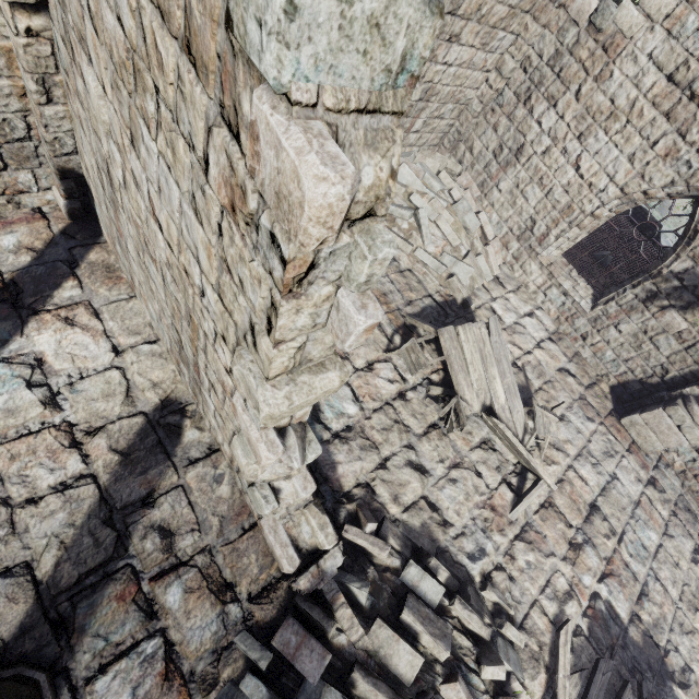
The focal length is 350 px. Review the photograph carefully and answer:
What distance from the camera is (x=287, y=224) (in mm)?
1466

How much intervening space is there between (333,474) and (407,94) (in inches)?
206

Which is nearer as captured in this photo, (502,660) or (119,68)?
(119,68)

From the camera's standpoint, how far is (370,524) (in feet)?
17.1

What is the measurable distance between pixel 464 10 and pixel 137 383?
924 cm

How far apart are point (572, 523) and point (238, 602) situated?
6495 millimetres

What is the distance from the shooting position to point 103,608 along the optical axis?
3.95m

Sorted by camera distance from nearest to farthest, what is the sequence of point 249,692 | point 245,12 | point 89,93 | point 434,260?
1. point 245,12
2. point 89,93
3. point 249,692
4. point 434,260

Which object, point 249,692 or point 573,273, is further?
point 573,273

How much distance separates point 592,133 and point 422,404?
7510 millimetres

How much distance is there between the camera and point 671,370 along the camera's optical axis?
8.59 m

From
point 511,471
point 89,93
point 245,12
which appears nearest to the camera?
point 245,12

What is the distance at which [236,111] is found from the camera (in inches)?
62.9

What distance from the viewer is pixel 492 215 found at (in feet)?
34.5

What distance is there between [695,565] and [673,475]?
2068 mm

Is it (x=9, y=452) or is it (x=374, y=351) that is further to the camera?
(x=374, y=351)

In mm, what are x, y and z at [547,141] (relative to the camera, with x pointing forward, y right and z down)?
(8828, 5007, -5255)

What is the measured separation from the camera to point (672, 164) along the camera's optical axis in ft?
24.0

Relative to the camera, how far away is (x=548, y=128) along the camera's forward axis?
873 centimetres

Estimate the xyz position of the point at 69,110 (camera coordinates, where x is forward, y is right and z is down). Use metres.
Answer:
(4.56, -3.66, -3.12)

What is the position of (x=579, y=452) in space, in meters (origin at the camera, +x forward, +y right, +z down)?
(8.10, 5.33, 2.39)

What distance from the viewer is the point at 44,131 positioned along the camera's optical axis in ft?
15.1

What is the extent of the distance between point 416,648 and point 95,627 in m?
3.76
